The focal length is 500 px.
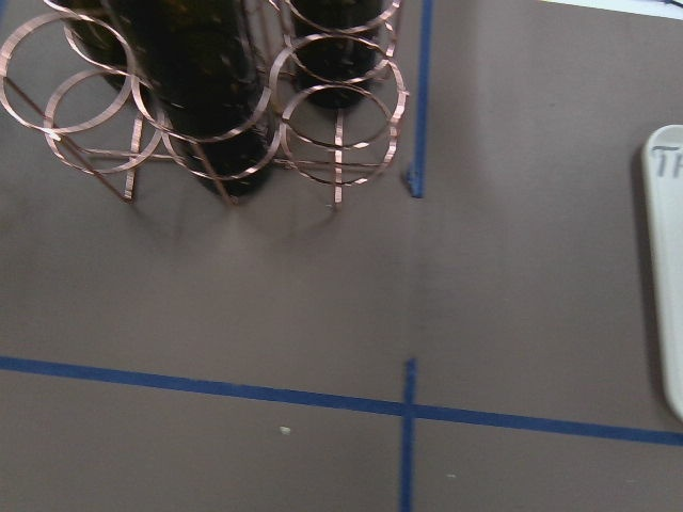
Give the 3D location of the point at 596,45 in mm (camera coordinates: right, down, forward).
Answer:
(243, -205, 474)

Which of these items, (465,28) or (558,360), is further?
(465,28)

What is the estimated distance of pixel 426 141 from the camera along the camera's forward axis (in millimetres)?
443

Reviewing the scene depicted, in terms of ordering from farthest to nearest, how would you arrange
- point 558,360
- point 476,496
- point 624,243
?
point 624,243
point 558,360
point 476,496

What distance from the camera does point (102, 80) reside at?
450 millimetres

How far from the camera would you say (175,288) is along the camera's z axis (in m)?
0.40

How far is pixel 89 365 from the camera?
38.6 centimetres

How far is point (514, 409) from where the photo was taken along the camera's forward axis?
1.265 feet

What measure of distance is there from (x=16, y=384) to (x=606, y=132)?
0.54 meters

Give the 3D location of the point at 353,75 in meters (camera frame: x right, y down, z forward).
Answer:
(0.010, -0.156, 0.421)

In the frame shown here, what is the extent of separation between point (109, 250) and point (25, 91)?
175 millimetres

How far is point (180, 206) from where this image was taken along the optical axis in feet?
1.38

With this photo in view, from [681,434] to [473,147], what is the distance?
284 millimetres

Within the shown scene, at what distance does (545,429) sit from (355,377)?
0.497 ft

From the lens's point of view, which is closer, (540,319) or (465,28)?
(540,319)

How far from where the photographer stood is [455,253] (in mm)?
417

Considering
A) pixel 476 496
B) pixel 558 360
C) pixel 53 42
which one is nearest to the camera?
pixel 476 496

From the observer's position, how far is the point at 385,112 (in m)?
0.45

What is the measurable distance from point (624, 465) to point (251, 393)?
0.955 feet

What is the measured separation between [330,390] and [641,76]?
1.345 feet

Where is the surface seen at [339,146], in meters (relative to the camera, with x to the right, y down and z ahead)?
(-0.002, -0.098, 0.431)

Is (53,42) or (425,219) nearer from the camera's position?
(425,219)

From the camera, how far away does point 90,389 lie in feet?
1.25
